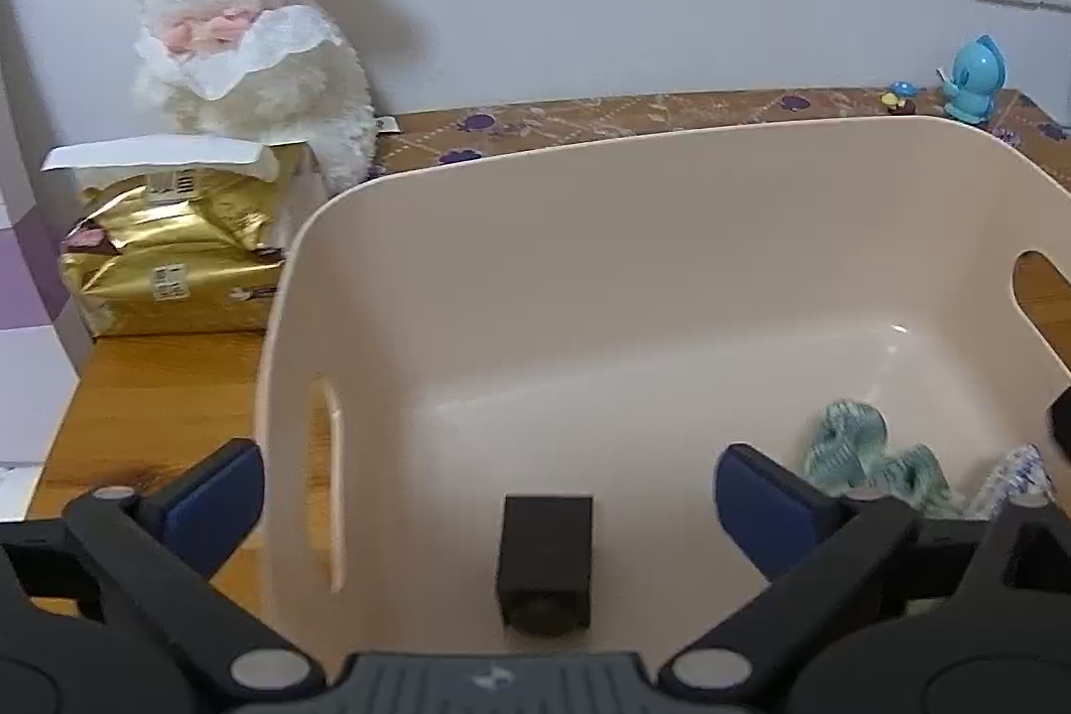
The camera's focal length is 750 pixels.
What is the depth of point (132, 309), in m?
0.370
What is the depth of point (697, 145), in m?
0.284
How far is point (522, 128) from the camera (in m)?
0.536
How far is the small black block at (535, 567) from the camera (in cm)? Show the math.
Real size: about 3.1 cm
Edge pixels: (497, 567), (593, 568)
Size in the image = sqrt((593 - 497)^2 + (568 - 567)^2) = 96 px
Depth = focal length * real size / size in the image = 750 * 3.1 / 96 = 24.2 cm
